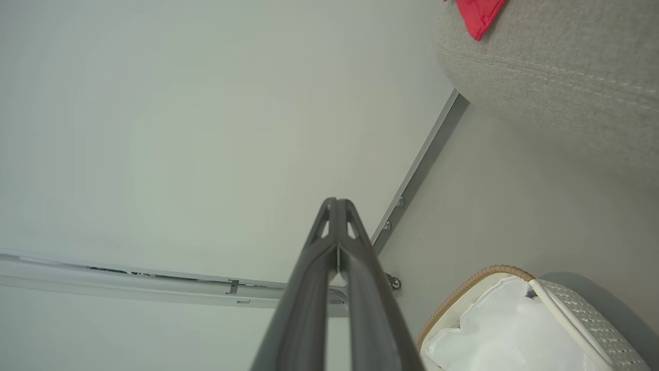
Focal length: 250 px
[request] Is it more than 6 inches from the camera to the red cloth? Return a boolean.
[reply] True
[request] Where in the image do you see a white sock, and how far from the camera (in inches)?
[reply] No white sock visible.
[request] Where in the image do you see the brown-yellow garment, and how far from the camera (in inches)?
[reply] Not in view.
